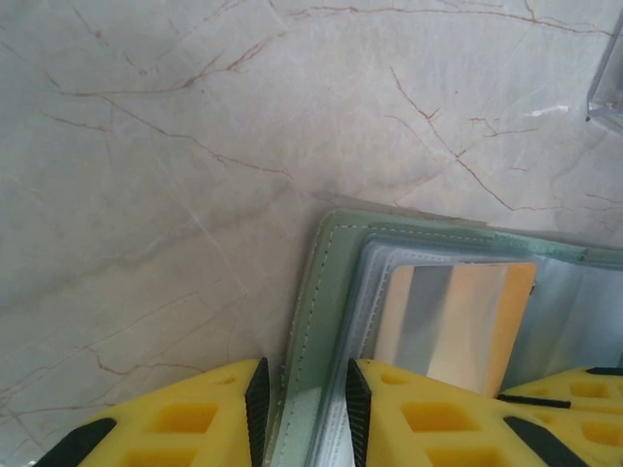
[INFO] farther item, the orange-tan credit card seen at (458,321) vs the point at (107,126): The orange-tan credit card seen at (458,321).
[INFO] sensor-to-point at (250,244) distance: 82 mm.
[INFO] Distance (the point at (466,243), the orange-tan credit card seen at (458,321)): 22 mm.
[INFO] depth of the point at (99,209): 68 mm.
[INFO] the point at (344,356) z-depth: 95 mm.
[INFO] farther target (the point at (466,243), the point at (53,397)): The point at (466,243).
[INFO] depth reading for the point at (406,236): 97 mm.
